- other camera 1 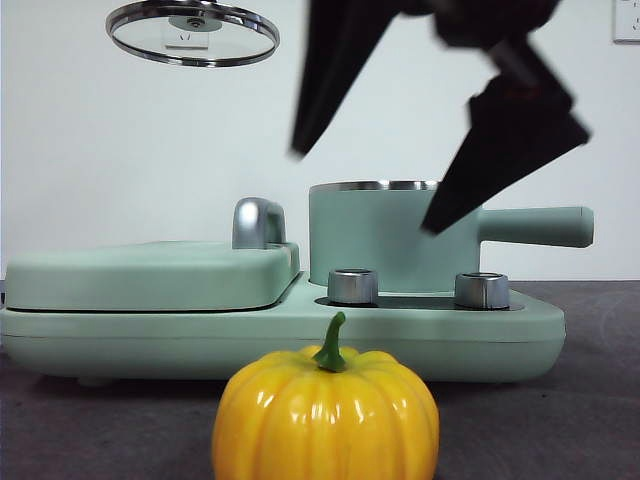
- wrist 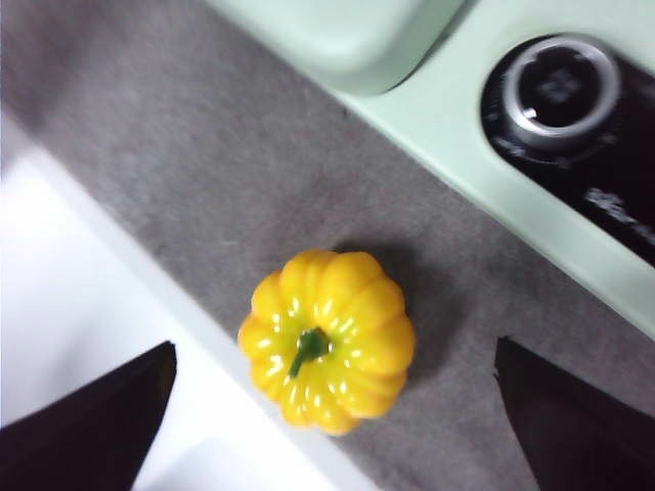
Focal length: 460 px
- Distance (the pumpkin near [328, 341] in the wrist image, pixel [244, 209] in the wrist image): 10.9 cm.
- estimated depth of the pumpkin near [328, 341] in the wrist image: 19.9 cm.
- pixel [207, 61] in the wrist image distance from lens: 28.3 cm.
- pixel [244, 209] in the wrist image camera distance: 27.2 cm.
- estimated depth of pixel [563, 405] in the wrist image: 9.1 cm.
